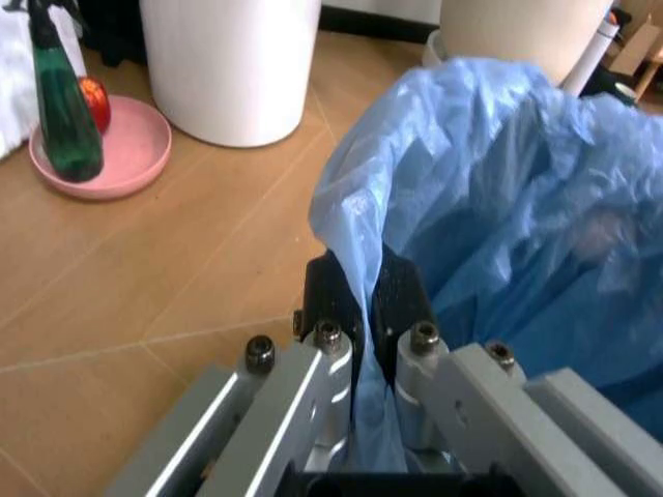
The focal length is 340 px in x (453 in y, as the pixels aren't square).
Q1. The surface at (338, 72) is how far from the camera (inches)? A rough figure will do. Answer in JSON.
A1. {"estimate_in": 39}

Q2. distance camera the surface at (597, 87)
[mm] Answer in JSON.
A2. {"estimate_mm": 1326}

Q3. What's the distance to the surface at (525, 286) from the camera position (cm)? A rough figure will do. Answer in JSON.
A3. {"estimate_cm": 21}

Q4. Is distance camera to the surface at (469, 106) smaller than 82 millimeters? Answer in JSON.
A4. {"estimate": false}

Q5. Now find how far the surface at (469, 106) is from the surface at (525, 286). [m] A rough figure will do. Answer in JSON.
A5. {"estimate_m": 0.11}

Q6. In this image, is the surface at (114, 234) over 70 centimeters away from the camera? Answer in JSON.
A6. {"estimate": false}

